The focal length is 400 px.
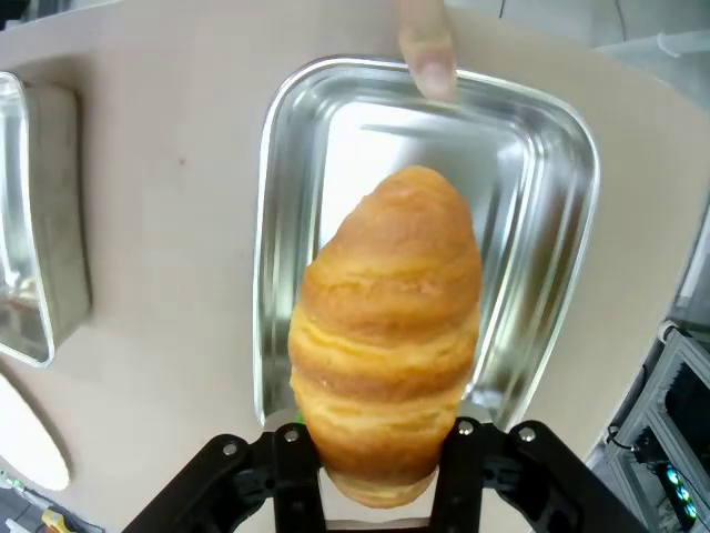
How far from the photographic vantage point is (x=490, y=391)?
20.9cm

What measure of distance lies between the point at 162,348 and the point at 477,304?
0.22m

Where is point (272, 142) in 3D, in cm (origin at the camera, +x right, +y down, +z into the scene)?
(-3.0, -4.7, 13.5)

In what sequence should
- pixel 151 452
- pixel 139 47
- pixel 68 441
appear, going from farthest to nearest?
pixel 68 441
pixel 151 452
pixel 139 47

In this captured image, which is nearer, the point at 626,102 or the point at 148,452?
the point at 626,102

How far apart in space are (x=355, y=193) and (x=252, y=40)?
0.309ft

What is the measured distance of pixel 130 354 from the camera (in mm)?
254

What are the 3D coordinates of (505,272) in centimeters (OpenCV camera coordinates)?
(7.7, -0.1, 19.8)

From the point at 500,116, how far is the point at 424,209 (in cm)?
10.7

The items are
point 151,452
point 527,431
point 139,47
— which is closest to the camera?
point 527,431

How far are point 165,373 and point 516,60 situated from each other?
11.32 inches

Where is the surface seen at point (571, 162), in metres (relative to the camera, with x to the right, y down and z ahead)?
(0.085, -0.044, 0.139)

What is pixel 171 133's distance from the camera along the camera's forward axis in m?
0.19

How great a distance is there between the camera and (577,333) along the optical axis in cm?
21.2

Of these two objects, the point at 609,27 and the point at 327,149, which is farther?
the point at 609,27

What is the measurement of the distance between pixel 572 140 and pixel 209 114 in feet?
0.56

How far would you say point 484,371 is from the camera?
0.22 m

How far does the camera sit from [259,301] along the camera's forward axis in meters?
0.16

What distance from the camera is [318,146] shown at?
0.18m

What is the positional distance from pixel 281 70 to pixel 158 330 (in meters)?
0.18

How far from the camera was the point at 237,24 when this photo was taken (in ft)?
0.55

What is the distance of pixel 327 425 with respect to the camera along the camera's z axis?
0.10 metres
